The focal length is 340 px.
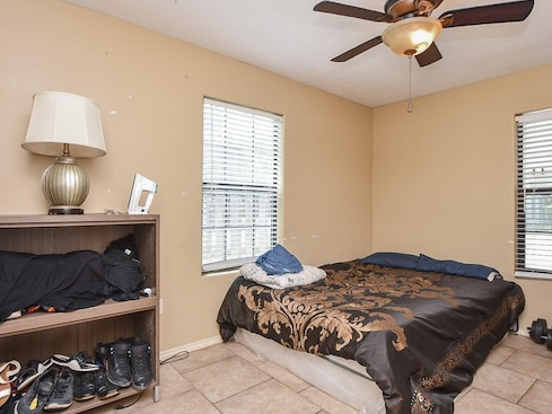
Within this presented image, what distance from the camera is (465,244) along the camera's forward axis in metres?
3.40

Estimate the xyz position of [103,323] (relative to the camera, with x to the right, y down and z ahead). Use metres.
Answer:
(-1.12, 0.76, 2.30)

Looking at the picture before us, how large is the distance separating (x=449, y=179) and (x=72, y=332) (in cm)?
359

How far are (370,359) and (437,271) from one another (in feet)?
6.41

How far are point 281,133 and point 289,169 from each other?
14.4 inches

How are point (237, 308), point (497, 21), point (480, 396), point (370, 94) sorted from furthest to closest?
point (370, 94) → point (237, 308) → point (480, 396) → point (497, 21)

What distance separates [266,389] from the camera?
7.03 ft

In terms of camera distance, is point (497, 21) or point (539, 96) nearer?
point (497, 21)

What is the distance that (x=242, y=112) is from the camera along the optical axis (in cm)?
306

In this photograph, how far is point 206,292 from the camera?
2819 mm

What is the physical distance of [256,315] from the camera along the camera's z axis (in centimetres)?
249

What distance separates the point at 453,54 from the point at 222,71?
195cm

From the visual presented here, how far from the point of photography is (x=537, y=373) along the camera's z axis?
88.7 inches

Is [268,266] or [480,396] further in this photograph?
[268,266]

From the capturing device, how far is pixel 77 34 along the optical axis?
223 cm

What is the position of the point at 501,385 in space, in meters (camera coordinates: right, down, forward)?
(1.47, 1.16, 2.11)

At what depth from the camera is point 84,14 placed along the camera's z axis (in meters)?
2.25

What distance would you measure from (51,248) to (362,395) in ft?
6.62

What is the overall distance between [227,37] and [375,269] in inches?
99.3

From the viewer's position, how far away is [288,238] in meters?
3.35

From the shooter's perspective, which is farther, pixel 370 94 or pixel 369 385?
pixel 370 94

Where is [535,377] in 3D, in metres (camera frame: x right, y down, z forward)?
(1.78, 1.16, 2.21)

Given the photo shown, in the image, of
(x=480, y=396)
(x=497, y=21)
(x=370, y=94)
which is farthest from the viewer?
(x=370, y=94)
